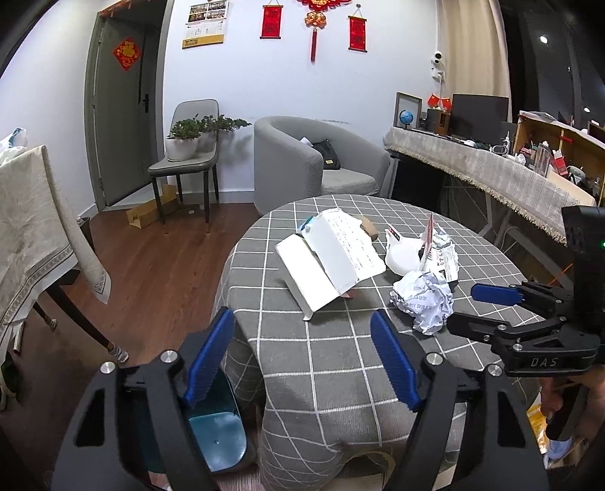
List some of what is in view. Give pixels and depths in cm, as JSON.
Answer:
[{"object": "teal bin", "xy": [217, 437], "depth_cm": 43.7}]

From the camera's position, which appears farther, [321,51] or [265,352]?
[321,51]

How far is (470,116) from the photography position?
3.664ft

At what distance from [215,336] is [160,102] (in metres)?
1.914

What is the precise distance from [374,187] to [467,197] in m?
0.739

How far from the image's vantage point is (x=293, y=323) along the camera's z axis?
19.8 cm

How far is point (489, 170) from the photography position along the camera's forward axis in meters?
0.723

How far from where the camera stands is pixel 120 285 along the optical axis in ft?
2.892

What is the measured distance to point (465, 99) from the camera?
1.108 metres

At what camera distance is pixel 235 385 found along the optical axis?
0.304m

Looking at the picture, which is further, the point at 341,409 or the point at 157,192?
the point at 157,192

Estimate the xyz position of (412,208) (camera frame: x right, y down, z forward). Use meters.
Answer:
(0.251, -0.093, 0.473)

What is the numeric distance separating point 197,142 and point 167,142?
0.657 ft

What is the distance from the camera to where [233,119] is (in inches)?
55.74

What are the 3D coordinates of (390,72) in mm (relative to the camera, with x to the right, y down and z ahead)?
(683, -1362, 1290)

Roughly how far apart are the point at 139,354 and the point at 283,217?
734 millimetres

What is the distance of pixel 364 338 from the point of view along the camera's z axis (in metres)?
0.187

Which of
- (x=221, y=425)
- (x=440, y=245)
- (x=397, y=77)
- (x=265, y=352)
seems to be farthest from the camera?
(x=397, y=77)
